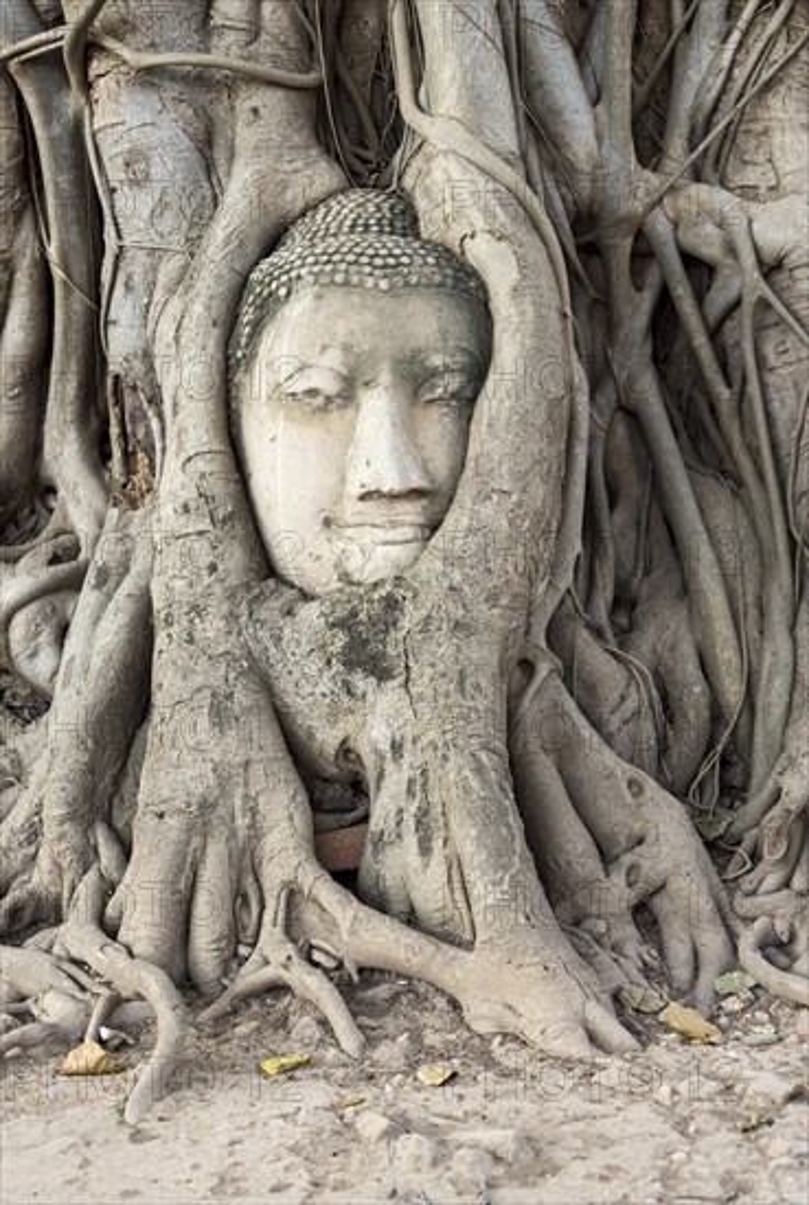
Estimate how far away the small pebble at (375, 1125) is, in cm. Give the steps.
Endpoints: (354, 1127), (395, 1127)
Physical size ≈ 6.8 cm
Size in the image = 395 − 354 = 41 px
Focal length ≈ 1420 px
Depth = focal length × physical size ÷ size in the image = 1420 × 6.8 ÷ 41 = 235.5 cm
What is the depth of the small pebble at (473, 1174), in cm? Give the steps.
Endpoints: (475, 1148), (475, 1202)
Physical size ≈ 8.4 cm
Size in the image = 1202 − 1148 = 54 px
Depth = focal length × physical size ÷ size in the image = 1420 × 8.4 ÷ 54 = 220.9 cm
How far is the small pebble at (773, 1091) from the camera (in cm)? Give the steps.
Endpoints: (744, 1088), (801, 1088)
Physical size ≈ 9.9 cm
Size in the image = 801 − 744 = 57 px
Depth = focal length × physical size ÷ size in the image = 1420 × 9.9 ÷ 57 = 246.6 cm
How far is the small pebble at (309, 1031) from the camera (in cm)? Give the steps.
Endpoints: (290, 1037), (327, 1037)
Physical size ≈ 7.2 cm
Size in the image = 327 − 290 = 37 px
Depth = focal length × physical size ÷ size in the image = 1420 × 7.2 ÷ 37 = 276.3 cm
